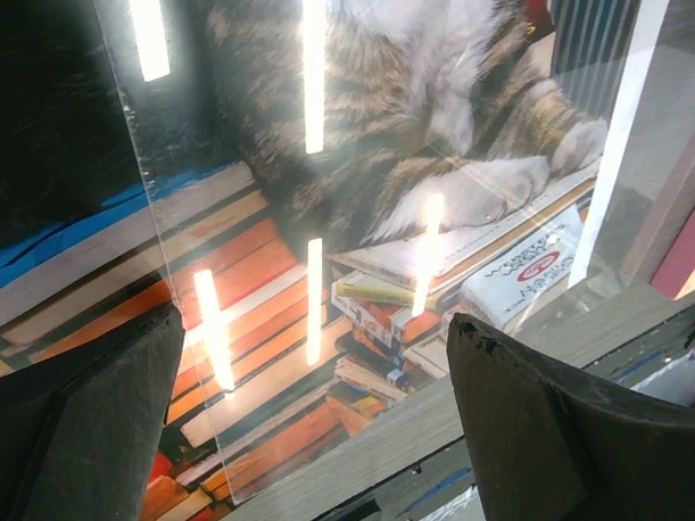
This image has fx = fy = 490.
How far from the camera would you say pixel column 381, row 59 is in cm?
13.5 cm
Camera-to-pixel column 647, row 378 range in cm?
56.7 cm
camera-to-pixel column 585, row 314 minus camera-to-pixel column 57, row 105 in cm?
24.5 cm
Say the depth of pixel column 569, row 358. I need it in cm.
38.6 cm
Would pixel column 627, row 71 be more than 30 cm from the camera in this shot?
no
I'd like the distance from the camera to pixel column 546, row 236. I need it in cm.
24.6 cm
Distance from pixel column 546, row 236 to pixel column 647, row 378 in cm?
42.6 cm
